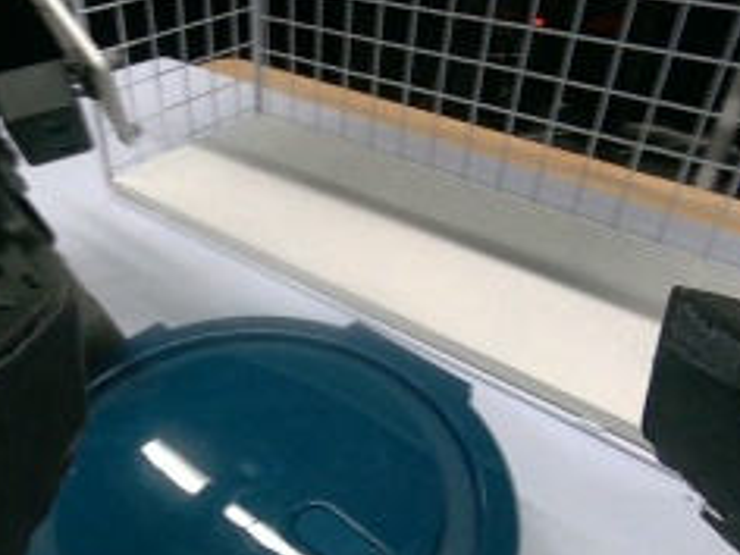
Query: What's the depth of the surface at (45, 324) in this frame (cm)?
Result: roughly 7.8 cm
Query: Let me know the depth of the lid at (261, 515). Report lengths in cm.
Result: roughly 18.4 cm
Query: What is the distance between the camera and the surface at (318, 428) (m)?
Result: roughly 0.210 m
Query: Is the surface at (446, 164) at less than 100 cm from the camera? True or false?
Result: true
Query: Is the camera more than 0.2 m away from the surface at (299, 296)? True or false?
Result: true
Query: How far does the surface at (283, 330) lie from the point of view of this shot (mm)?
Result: roughly 241 mm
